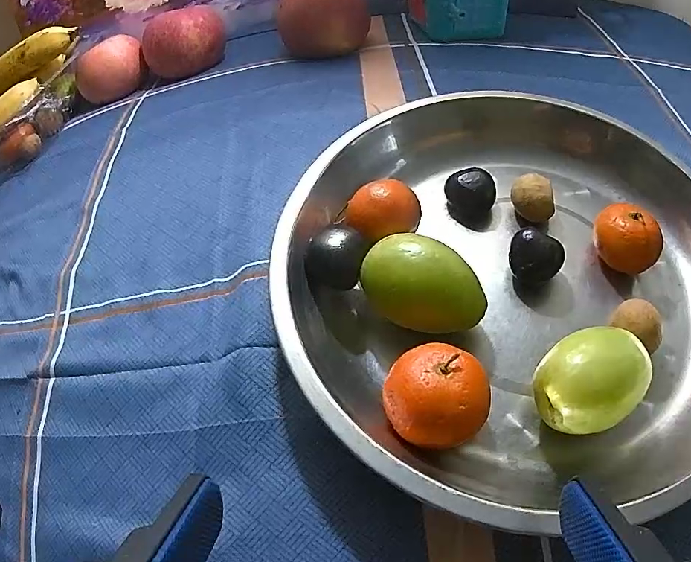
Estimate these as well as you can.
closest between pixel (570, 231) and pixel (364, 110) ... pixel (570, 231)
pixel (457, 528) to pixel (570, 231) straight line (centimetres) ... 16.0
depth to pixel (515, 244) (centimetres) ... 19.7
